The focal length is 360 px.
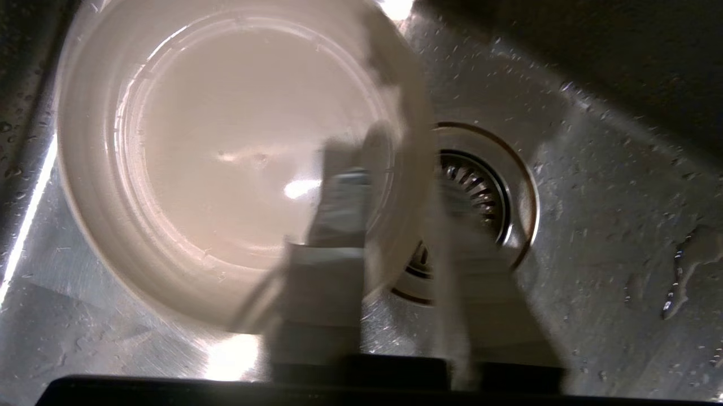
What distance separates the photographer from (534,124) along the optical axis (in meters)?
0.197

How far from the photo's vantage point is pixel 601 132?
20.0cm

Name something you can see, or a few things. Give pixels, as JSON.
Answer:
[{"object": "slotted drain strainer", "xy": [471, 188]}]

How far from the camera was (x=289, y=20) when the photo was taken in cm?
16.6

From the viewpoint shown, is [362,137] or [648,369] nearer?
[362,137]

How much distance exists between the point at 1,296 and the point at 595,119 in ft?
1.175

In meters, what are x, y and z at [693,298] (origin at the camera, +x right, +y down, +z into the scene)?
(0.211, 0.059, 0.230)

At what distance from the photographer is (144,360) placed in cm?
22.8

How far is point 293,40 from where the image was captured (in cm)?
16.7

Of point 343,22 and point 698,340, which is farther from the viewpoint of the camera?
point 698,340

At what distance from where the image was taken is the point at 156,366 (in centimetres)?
23.0

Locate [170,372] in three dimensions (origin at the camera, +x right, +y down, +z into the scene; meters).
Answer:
(-0.125, 0.108, 0.233)

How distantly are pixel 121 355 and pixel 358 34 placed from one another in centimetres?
23.8

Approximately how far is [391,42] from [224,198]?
4.44 inches

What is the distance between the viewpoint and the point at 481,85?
0.640 ft

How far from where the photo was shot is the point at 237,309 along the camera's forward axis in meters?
0.185

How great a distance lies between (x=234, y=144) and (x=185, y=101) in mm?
30
